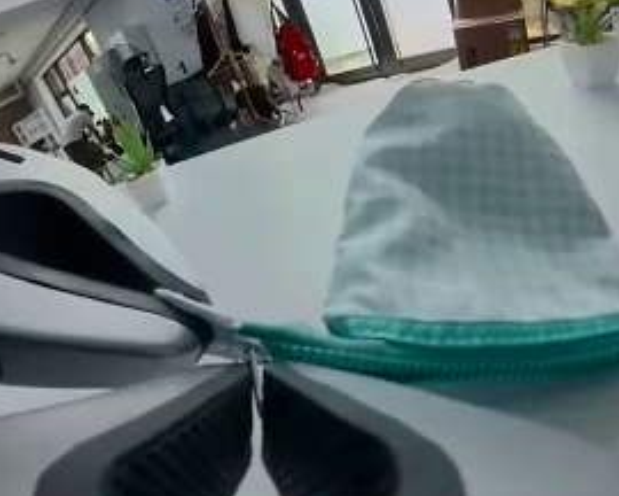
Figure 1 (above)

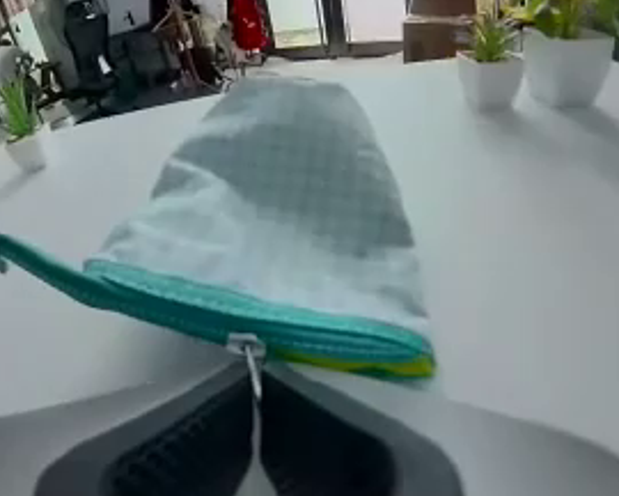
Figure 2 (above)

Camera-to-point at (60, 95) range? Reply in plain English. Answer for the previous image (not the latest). Approximately 4.31 m.
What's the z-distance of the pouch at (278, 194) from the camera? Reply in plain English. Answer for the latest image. I'd say 0.17 m.
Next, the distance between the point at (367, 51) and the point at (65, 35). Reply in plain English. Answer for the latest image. Somewhere around 2.65 m.
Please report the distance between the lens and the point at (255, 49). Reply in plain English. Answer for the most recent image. Looks like 2.88 m.
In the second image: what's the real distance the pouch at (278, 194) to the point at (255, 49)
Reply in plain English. My estimate is 3.30 m.
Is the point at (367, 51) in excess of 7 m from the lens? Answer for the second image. No
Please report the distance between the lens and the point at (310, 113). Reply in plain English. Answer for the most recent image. Roughly 0.18 m from the viewpoint.
